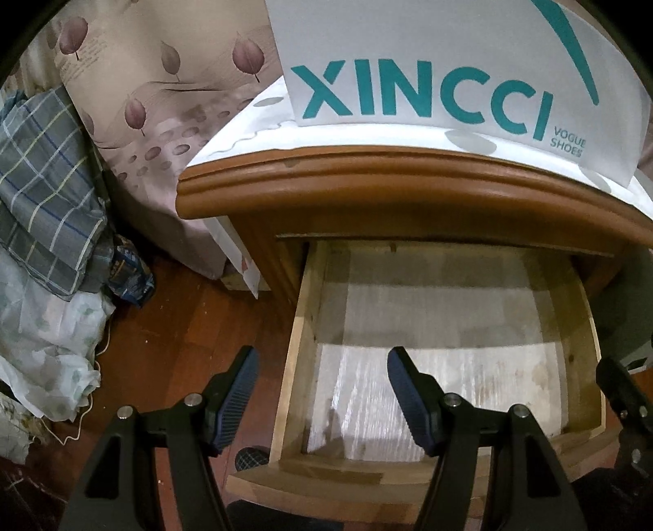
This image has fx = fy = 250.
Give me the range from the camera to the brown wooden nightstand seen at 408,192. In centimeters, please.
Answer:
11.8 centimetres
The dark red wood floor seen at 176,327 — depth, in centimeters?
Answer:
69.1 centimetres
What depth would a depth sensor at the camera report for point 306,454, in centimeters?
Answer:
22.8 centimetres
